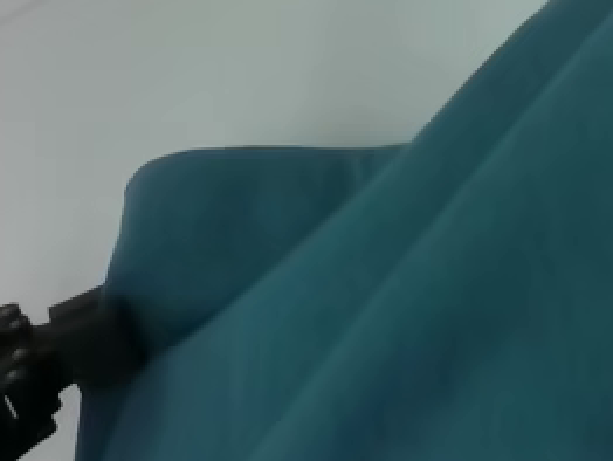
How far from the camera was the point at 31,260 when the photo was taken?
1.757ft

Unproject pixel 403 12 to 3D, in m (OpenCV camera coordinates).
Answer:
(0.028, -0.063, 0.409)

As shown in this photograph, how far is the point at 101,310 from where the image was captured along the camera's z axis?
0.37 metres

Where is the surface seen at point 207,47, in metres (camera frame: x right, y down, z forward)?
(-0.034, -0.064, 0.496)

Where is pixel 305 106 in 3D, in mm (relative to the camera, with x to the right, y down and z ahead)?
(0, -38, 431)

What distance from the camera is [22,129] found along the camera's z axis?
0.59 meters

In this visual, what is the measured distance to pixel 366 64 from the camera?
16.29 inches

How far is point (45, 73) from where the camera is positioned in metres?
0.60

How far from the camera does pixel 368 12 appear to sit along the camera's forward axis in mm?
424

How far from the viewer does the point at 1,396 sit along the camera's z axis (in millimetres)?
358

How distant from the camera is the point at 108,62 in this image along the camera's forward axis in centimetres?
55.4

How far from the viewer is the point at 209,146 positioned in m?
0.47

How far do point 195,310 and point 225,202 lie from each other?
1.10 inches
